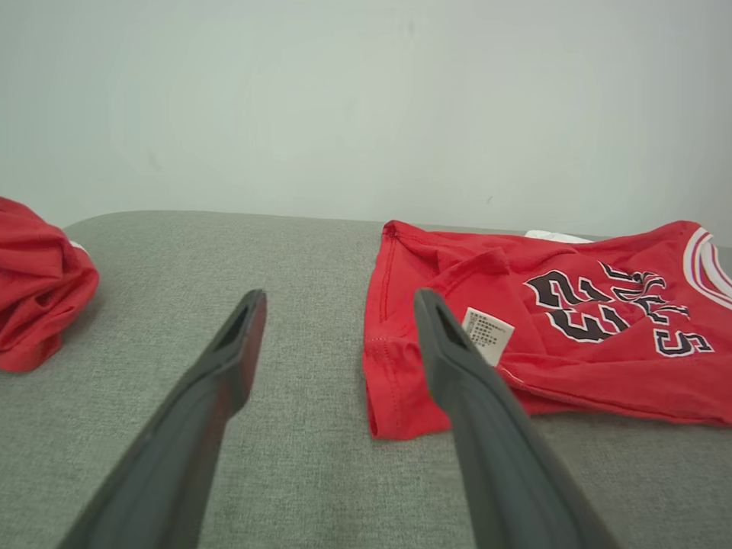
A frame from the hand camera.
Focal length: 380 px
Depth reading at the spot at [341, 509] in metres?
Answer: 0.178 m
Which is more close to camera, the spot at [681, 358] or the spot at [194, 192]?
Answer: The spot at [681, 358]
Which of these two is further from the camera: the spot at [390, 322], the spot at [536, 67]?
Answer: The spot at [536, 67]
Which is more close to camera, the spot at [136, 382] or the spot at [113, 255]?
Answer: The spot at [136, 382]
